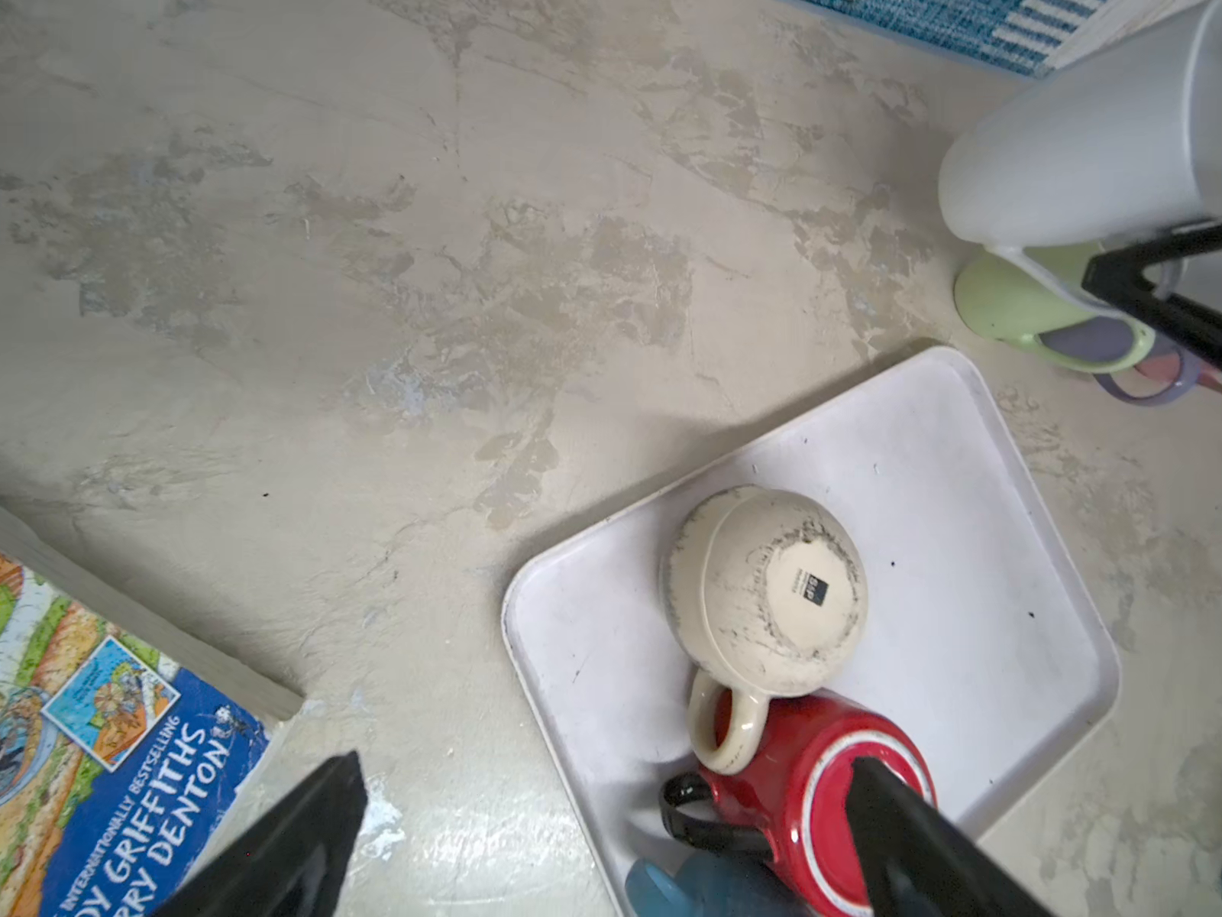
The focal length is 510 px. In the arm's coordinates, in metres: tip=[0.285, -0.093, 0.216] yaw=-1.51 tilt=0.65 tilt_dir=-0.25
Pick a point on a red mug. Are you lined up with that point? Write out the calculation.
Red mug: pixel (780, 804)
Where the gripper would land, going straight down: (518, 596)
Gap right in the image ≈ 0.110 m
Gap up in the image ≈ -0.079 m
Image right, in the arm's axes = (cos(yaw), sin(yaw)) = (cos(-1.51), sin(-1.51)) = (0.061, -0.998)
Image up, in the arm's axes = (-sin(yaw), cos(yaw)) = (0.998, 0.061)
Move = gap right × image right + gap up × image up = 0.110 × (0.061, -0.998) + (-0.079) × (0.998, 0.061) = (-0.072, -0.115) m
Goal = tip + move = (0.285, -0.093) + (-0.072, -0.115) = (0.213, -0.208) m
Length of the move = √((-0.072)² + (-0.115)²) = 0.136 m
Lined up (within 0.02 m)? 0.136 ≥ 0.02, so no
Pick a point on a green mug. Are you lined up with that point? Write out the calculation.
Green mug: pixel (1009, 310)
Where the gripper would land, going straight down: (518, 596)
Gap right in the image ≈ 0.344 m
Gap up in the image ≈ 0.176 m
Image right, in the arm's axes = (cos(yaw), sin(yaw)) = (cos(-1.51), sin(-1.51)) = (0.061, -0.998)
Image up, in the arm's axes = (-sin(yaw), cos(yaw)) = (0.998, 0.061)
Move = gap right × image right + gap up × image up = 0.344 × (0.061, -0.998) + 0.176 × (0.998, 0.061) = (0.197, -0.333) m
Goal = tip + move = (0.285, -0.093) + (0.197, -0.333) = (0.482, -0.426) m
Length of the move = √(0.197² + (-0.333)²) = 0.387 m
Lined up (within 0.02 m)? 0.387 ≥ 0.02, so no
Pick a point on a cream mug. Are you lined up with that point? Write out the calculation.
Cream mug: pixel (764, 590)
Where the gripper would land, going straight down: (518, 596)
Gap right in the image ≈ 0.104 m
Gap up in the image ≈ 0.009 m
Image right, in the arm's axes = (cos(yaw), sin(yaw)) = (cos(-1.51), sin(-1.51)) = (0.061, -0.998)
Image up, in the arm's axes = (-sin(yaw), cos(yaw)) = (0.998, 0.061)
Move = gap right × image right + gap up × image up = 0.104 × (0.061, -0.998) + 0.009 × (0.998, 0.061) = (0.015, -0.103) m
Goal = tip + move = (0.285, -0.093) + (0.015, -0.103) = (0.300, -0.196) m
Length of the move = √(0.015² + (-0.103)²) = 0.104 m
Lined up (within 0.02 m)? 0.104 ≥ 0.02, so no
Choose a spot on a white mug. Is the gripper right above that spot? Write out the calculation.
White mug: pixel (1120, 150)
Where the gripper would land, going straight down: (518, 596)
Gap right in the image ≈ 0.239 m
Gap up in the image ≈ 0.182 m
Image right, in the arm's axes = (cos(yaw), sin(yaw)) = (cos(-1.51), sin(-1.51)) = (0.061, -0.998)
Image up, in the arm's axes = (-sin(yaw), cos(yaw)) = (0.998, 0.061)
Move = gap right × image right + gap up × image up = 0.239 × (0.061, -0.998) + 0.182 × (0.998, 0.061) = (0.196, -0.227) m
Goal = tip + move = (0.285, -0.093) + (0.196, -0.227) = (0.481, -0.320) m
Length of the move = √(0.196² + (-0.227)²) = 0.300 m
Lined up (within 0.02 m)? 0.300 ≥ 0.02, so no
